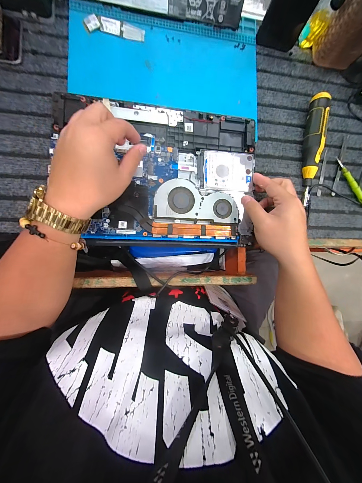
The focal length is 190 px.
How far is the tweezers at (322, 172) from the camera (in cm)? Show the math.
Edge pixels: (326, 149), (318, 196)
True size parallel to the image plane ≈ 10.2 cm
Apparent size = √((326 − 318)² + (196 − 149)²) = 48 px
Depth = focal length × true size / apparent size = 190 × 10.2 / 48 = 40.4 cm
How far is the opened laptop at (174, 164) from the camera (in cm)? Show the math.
Edge pixels: (49, 153), (253, 153)
True size parallel to the image plane ≈ 35.6 cm
Apparent size = 253 − 49 = 204 px
Depth = focal length × true size / apparent size = 190 × 35.6 / 204 = 33.2 cm
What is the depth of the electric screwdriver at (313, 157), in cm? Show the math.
Edge pixels: (323, 91), (306, 209)
True size parallel to the image plane ≈ 23.5 cm
Apparent size = √((323 − 306)² + (209 − 91)²) = 119 px
Depth = focal length × true size / apparent size = 190 × 23.5 / 119 = 37.5 cm
